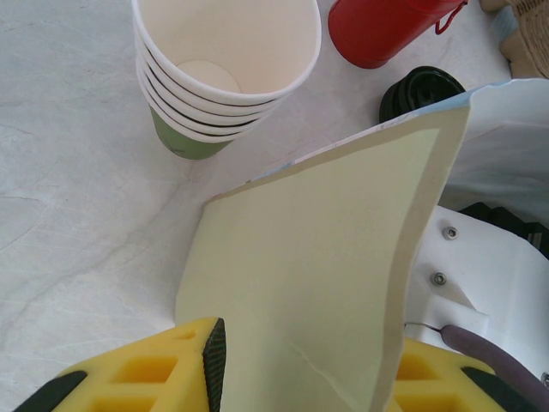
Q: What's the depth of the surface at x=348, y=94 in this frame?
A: 378 millimeters
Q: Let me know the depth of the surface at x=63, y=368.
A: 259 millimeters
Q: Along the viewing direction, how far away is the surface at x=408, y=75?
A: 340 millimeters
